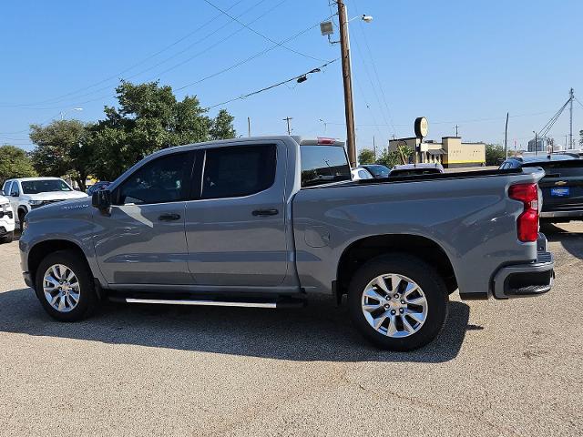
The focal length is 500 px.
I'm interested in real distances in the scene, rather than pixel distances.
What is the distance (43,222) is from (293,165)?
307 cm

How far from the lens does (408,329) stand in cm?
425

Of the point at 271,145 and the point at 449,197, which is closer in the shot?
the point at 449,197

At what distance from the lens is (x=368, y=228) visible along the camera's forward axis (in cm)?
423

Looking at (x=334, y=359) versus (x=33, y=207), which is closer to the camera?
(x=334, y=359)

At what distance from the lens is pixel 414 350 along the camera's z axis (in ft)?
14.0

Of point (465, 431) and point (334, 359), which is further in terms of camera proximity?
point (334, 359)

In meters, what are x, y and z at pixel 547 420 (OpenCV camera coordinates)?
(1.58, 1.24, 3.07)

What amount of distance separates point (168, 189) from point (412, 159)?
232 ft

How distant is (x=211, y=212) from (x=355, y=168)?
7436mm

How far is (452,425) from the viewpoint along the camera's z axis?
3.07 meters

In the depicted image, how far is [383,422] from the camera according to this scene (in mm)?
3150

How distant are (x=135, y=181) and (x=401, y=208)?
2.87 m

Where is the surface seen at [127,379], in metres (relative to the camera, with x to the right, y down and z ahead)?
(-1.33, 1.31, 4.04)

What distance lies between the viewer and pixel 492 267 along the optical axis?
3.99 m

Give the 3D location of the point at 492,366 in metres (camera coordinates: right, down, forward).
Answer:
(1.58, 1.16, 3.91)

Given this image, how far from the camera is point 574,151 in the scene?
17.7m

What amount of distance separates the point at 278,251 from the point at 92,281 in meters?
2.37

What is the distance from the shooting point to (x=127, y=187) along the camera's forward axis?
535 centimetres

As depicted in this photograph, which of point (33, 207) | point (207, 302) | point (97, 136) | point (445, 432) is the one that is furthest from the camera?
point (97, 136)

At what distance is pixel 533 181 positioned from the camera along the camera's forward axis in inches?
151

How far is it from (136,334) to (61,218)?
160 cm

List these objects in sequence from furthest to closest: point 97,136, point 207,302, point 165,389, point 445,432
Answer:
point 97,136
point 207,302
point 165,389
point 445,432
